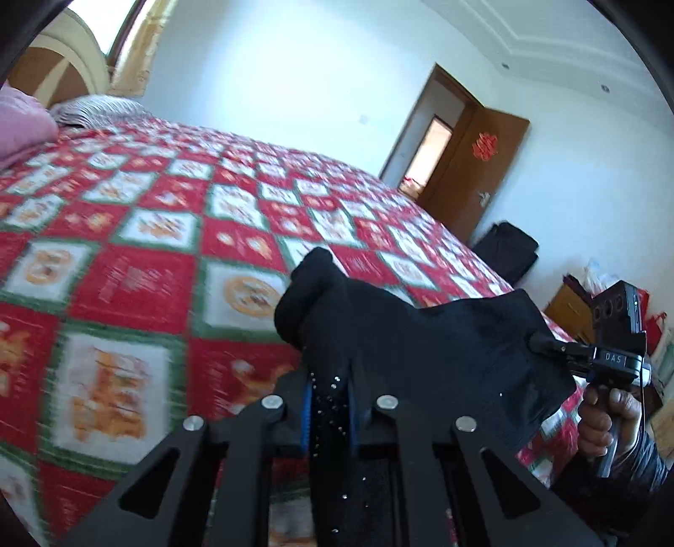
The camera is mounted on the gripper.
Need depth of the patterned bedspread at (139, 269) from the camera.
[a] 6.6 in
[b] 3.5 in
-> [a] 6.6 in
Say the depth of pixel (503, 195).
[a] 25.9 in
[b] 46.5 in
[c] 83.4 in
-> [c] 83.4 in
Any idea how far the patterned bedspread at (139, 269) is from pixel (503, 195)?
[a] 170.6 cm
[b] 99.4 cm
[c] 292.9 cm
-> [c] 292.9 cm
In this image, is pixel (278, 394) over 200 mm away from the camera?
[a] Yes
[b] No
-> [b] No
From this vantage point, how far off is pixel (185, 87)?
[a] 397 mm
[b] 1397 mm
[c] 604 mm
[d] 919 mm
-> [b] 1397 mm
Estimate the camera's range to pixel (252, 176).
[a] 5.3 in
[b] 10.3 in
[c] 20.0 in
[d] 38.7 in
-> [c] 20.0 in
